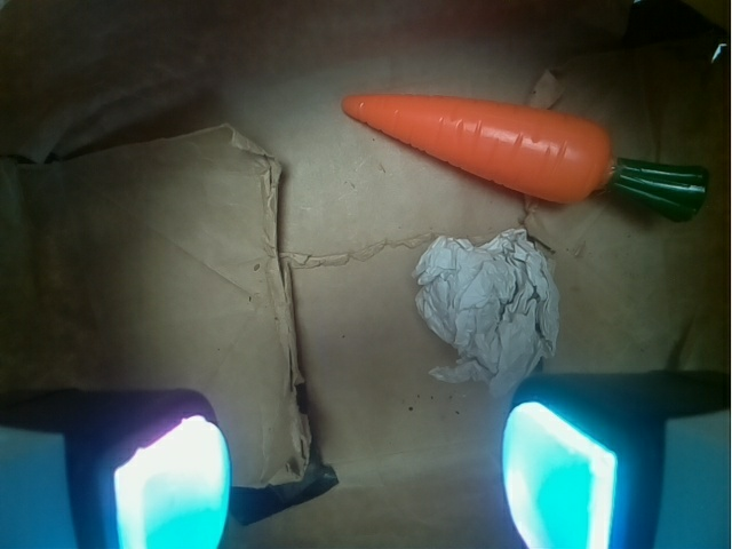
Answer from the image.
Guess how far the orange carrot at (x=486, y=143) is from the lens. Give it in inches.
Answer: The camera is 5.1 in from the orange carrot at (x=486, y=143).
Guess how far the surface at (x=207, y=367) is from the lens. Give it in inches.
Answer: The camera is 6.9 in from the surface at (x=207, y=367).
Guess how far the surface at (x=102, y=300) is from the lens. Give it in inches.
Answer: The camera is 7.0 in from the surface at (x=102, y=300).
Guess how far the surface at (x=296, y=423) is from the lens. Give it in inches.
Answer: The camera is 6.7 in from the surface at (x=296, y=423).
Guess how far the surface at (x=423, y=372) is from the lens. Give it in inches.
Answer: The camera is 6.4 in from the surface at (x=423, y=372).
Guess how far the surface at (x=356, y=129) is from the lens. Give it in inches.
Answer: The camera is 6.1 in from the surface at (x=356, y=129).
